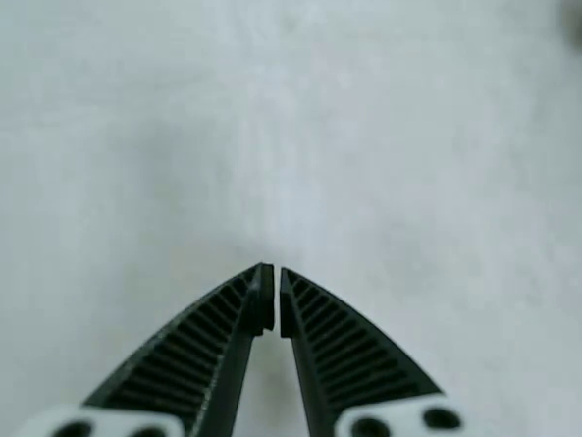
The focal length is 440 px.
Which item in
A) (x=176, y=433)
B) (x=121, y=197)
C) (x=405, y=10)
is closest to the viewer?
(x=176, y=433)

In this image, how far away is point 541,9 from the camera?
0.139 meters

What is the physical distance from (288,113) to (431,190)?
5.9cm

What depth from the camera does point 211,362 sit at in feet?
0.313

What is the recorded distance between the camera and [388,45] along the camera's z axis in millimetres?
154

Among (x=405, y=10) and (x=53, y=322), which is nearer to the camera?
(x=405, y=10)

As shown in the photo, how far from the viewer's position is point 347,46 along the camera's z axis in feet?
0.524

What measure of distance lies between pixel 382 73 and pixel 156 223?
0.103 m

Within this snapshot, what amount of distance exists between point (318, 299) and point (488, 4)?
112 mm

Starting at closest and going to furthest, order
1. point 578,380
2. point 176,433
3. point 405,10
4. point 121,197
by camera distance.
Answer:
point 176,433 → point 578,380 → point 405,10 → point 121,197

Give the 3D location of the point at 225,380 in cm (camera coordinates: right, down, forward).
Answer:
(-1.4, 3.5, 9.5)

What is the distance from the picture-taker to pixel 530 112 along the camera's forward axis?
0.443ft

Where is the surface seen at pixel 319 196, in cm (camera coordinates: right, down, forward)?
(1.0, -0.8, 15.4)

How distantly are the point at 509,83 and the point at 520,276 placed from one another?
6.0cm

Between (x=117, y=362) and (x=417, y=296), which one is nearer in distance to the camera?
(x=417, y=296)

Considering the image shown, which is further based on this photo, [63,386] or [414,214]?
[63,386]

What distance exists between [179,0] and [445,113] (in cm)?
12.4

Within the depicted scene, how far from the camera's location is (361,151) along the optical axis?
15.2 centimetres

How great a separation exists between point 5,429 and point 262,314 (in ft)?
0.466

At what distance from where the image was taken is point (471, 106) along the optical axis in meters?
0.141

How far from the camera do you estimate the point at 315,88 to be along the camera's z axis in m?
0.162

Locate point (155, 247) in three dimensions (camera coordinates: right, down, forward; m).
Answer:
(-0.053, 0.012, 0.175)

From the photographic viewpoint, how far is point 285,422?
147 mm
